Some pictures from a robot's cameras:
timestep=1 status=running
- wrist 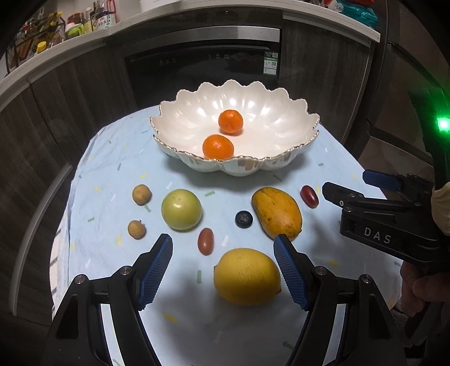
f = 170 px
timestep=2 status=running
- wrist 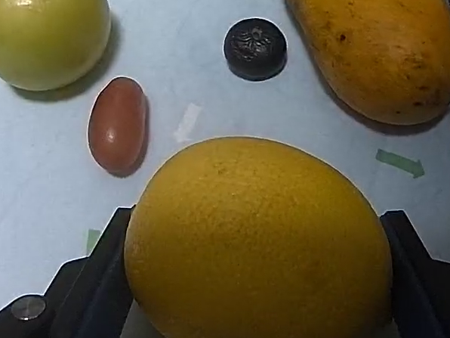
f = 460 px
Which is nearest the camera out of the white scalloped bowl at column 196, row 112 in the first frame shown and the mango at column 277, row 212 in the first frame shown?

The mango

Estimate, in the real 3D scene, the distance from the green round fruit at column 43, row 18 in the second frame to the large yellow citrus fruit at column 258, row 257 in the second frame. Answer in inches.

About 3.8 in

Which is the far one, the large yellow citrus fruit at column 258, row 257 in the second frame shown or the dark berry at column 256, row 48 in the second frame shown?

The dark berry

